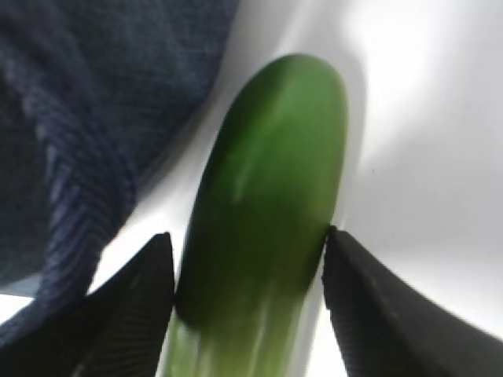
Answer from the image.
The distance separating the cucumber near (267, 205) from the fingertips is 2 cm.
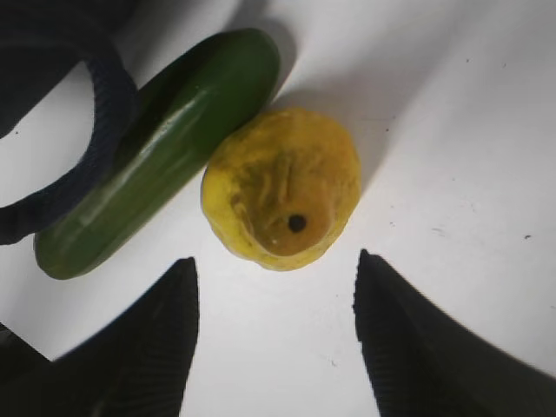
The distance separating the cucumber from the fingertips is 10 cm.
